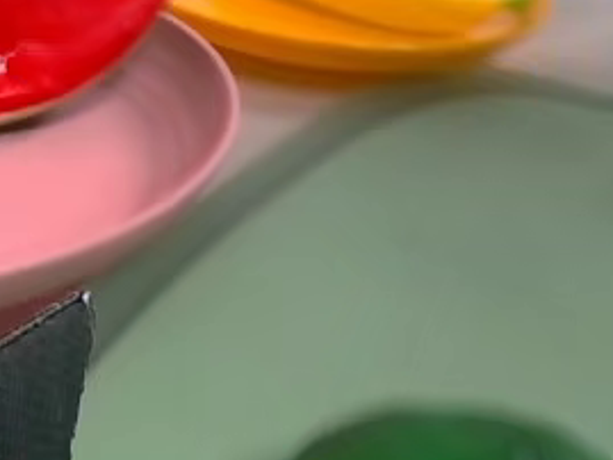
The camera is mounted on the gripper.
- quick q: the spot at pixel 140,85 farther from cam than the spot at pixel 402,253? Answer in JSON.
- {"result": true}
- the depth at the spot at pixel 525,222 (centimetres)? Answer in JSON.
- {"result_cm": 26.2}
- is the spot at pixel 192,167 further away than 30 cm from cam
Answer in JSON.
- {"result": false}
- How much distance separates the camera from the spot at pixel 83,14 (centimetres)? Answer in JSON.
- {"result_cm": 26.4}
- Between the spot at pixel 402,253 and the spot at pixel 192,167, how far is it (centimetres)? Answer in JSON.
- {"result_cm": 6.1}
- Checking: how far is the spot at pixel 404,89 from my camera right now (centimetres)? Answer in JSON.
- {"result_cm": 32.5}
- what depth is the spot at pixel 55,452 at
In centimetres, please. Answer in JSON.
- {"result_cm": 8.8}
